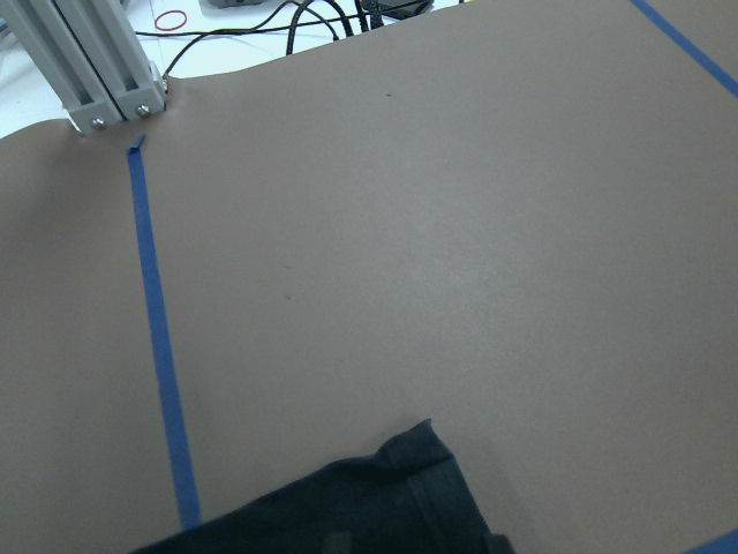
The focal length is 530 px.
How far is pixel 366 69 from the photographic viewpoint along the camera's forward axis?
40.3 cm

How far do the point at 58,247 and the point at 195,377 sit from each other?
0.457 feet

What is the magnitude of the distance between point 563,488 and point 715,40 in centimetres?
34.5

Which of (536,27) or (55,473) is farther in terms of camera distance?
(536,27)

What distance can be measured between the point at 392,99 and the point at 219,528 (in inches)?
11.49

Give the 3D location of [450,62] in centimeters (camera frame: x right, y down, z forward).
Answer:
(6.0, -15.9, 39.9)

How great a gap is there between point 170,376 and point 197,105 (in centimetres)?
21.4

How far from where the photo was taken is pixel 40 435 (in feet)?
0.890

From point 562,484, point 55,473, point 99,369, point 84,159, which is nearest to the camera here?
point 562,484

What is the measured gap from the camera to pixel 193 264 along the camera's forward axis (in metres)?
0.321

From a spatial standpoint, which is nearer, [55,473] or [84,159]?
[55,473]

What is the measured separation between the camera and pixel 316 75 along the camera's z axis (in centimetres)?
40.5

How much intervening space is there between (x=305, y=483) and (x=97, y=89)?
0.294m

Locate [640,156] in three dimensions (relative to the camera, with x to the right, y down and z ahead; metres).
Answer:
(0.169, -0.074, 0.334)

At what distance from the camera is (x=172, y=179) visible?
1.182 ft

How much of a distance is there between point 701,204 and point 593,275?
0.084 meters

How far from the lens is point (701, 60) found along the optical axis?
14.75 inches

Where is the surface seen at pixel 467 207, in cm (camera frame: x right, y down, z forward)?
(5.9, -4.2, 32.6)

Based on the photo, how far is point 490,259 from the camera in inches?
11.98

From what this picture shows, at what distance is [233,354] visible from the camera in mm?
286

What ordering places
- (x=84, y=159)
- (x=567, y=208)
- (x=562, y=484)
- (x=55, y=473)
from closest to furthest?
1. (x=562, y=484)
2. (x=55, y=473)
3. (x=567, y=208)
4. (x=84, y=159)

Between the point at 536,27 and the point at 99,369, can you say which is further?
the point at 536,27

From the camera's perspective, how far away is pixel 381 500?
0.237m
